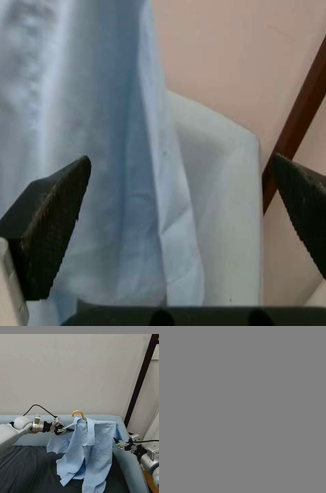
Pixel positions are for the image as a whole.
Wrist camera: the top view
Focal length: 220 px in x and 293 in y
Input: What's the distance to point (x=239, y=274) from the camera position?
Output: 16.6 in
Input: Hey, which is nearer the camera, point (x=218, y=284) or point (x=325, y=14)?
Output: point (x=218, y=284)
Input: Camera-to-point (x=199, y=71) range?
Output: 25.6 in
